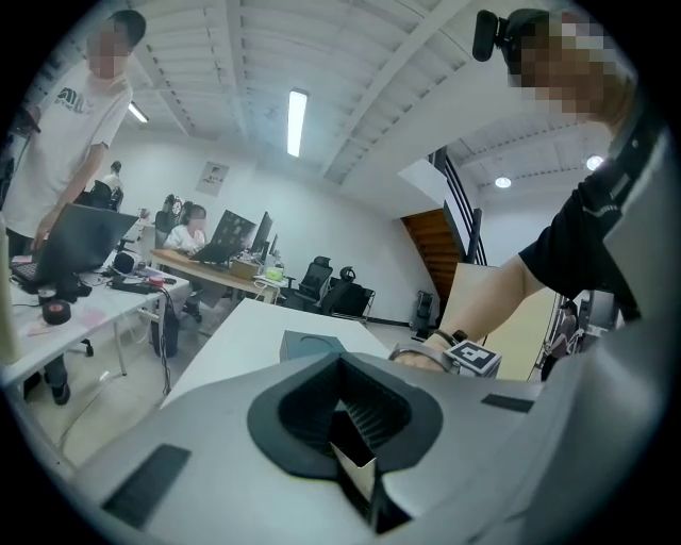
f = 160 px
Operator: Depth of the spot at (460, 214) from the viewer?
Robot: About 3.55 m.
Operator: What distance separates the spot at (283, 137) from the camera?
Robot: About 2.76 m.
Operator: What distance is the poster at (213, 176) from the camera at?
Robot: About 2.60 m.
